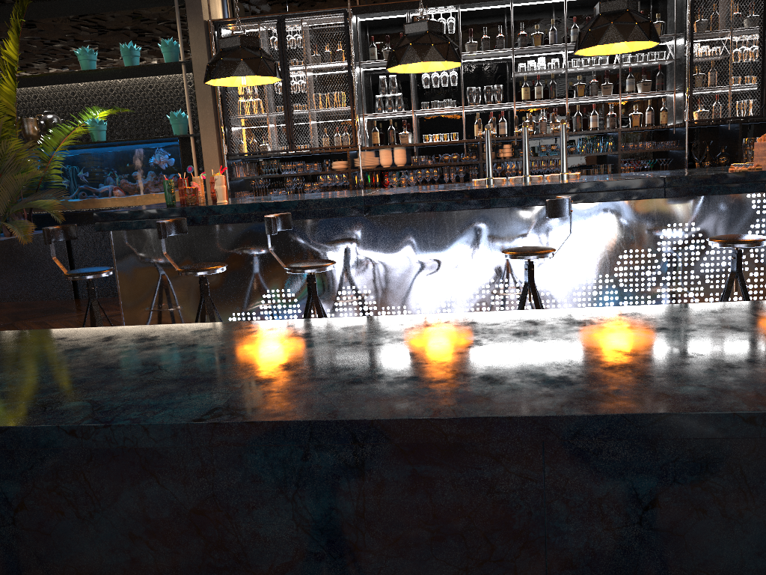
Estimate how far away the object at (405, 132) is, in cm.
765.9
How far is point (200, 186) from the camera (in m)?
5.173
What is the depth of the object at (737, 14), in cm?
705.5
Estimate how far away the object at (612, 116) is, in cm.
738.5
